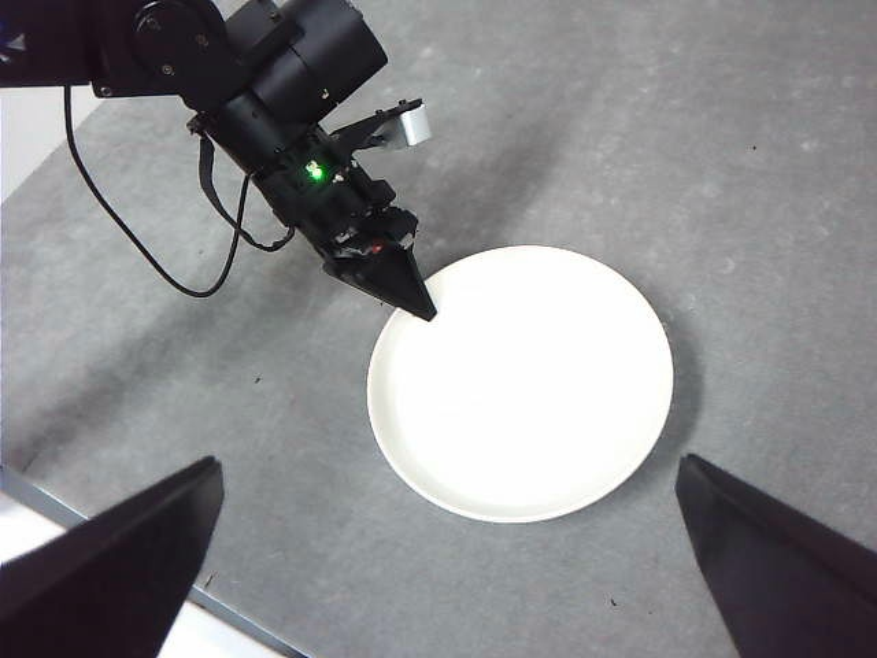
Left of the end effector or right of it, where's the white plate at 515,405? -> Right
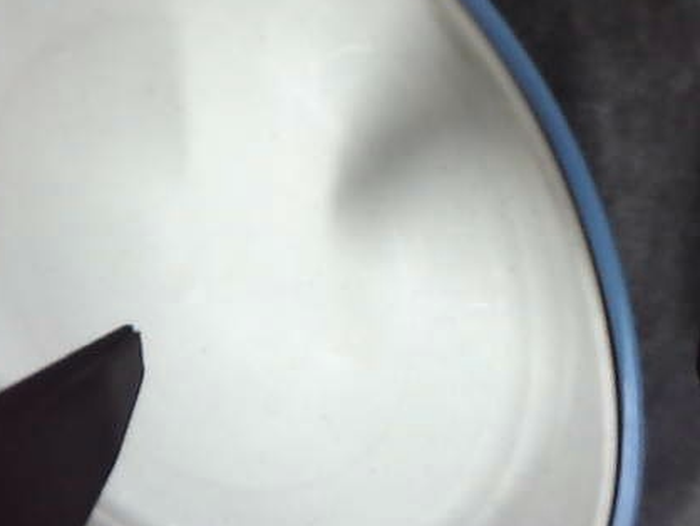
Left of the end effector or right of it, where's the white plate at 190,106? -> Left
